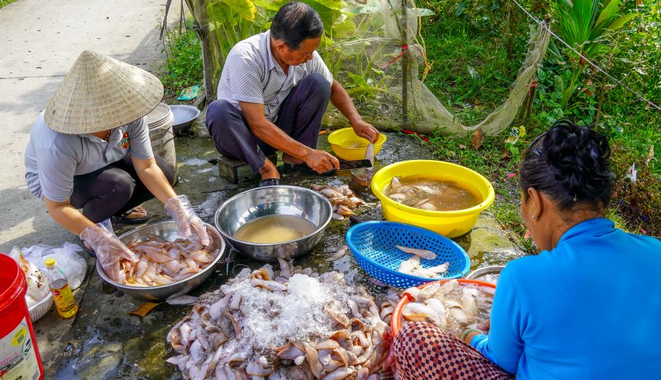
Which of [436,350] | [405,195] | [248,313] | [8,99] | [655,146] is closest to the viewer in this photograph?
[436,350]

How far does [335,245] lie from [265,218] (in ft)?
1.86

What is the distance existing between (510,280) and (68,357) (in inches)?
84.4

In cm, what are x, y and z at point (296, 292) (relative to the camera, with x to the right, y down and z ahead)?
(-17, 52, 235)

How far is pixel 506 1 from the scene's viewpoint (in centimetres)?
532

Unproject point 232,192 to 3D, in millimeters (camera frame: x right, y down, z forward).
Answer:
(-791, 17, 3805)

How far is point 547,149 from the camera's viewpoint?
1.56m

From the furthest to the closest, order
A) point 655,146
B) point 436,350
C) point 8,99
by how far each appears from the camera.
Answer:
point 8,99 → point 655,146 → point 436,350

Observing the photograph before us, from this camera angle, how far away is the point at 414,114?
454 cm

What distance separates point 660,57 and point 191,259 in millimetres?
4848

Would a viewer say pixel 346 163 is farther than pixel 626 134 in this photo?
No

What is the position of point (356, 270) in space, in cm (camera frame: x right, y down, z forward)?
(17, 50, 294)

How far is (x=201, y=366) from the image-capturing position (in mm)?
2193

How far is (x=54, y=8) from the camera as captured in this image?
8617mm

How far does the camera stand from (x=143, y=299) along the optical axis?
8.81ft

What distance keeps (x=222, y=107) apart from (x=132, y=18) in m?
5.83

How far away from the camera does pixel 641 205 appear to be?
12.0 ft

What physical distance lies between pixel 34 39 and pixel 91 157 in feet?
19.2

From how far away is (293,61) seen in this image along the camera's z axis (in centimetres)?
330

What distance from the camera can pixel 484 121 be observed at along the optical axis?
434cm

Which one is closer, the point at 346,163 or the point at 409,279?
the point at 409,279

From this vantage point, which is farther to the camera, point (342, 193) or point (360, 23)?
point (360, 23)

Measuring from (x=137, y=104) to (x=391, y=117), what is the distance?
2.73m
